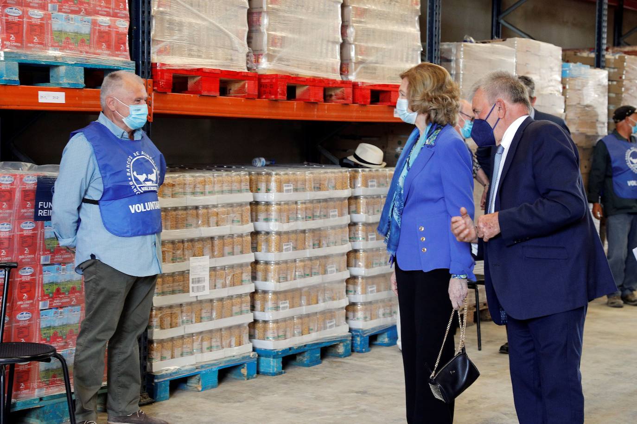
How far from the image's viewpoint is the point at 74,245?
485 cm

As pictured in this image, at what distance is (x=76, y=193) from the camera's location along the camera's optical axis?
4.70 metres

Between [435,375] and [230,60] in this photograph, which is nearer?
[435,375]

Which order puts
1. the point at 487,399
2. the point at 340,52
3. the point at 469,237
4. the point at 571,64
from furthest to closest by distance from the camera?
the point at 571,64 → the point at 340,52 → the point at 487,399 → the point at 469,237

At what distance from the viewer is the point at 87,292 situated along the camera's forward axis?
15.9ft

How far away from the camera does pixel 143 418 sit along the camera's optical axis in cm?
525

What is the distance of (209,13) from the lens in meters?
6.04

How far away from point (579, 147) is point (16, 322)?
8.03 meters

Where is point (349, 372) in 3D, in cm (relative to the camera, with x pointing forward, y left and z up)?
(677, -27, -140)

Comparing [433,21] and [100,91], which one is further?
[433,21]

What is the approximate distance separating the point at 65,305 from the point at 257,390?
1731 mm

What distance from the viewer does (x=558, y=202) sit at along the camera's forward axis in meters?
3.63

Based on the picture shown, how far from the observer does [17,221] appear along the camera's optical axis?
4.97m

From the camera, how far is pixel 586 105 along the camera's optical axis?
34.2 ft

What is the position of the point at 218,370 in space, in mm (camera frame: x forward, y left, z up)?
(6324, 813, -1287)

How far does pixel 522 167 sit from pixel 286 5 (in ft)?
11.4

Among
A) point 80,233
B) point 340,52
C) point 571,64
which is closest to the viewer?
point 80,233

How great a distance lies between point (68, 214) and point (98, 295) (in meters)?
0.54

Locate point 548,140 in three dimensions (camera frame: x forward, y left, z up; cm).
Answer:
(370, -109, 34)

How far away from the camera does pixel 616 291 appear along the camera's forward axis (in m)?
3.72

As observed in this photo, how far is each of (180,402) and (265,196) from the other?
1818 mm

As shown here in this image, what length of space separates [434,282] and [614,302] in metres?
6.52

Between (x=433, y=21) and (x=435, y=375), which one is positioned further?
(x=433, y=21)
